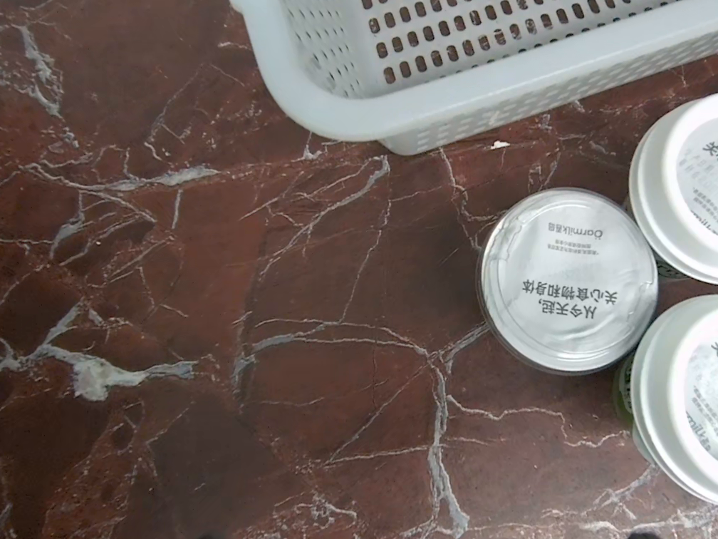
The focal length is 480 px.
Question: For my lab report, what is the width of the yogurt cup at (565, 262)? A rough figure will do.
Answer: about 0.07m

